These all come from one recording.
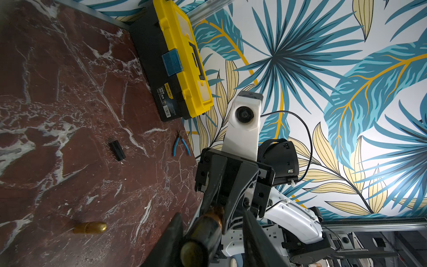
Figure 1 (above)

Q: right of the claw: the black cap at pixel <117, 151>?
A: Nope.
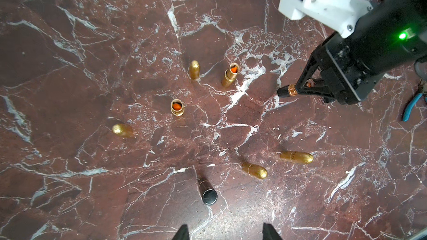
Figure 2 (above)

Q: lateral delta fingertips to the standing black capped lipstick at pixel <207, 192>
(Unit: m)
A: left: 0.023
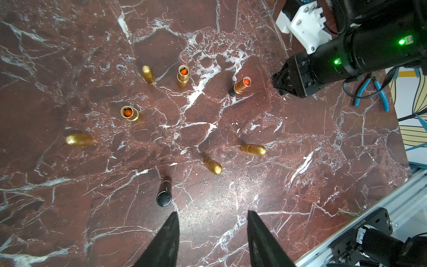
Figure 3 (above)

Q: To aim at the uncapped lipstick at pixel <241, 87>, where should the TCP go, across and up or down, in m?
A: right: 0.050, up: 0.037
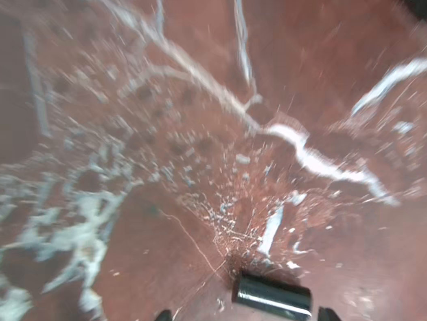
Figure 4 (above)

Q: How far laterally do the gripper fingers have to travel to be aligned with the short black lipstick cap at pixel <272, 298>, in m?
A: right: 0.017
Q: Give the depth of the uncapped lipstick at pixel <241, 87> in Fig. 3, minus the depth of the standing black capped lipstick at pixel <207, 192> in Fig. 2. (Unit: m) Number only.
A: 0.051
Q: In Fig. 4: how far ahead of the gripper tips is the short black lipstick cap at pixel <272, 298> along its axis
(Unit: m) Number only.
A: 0.057
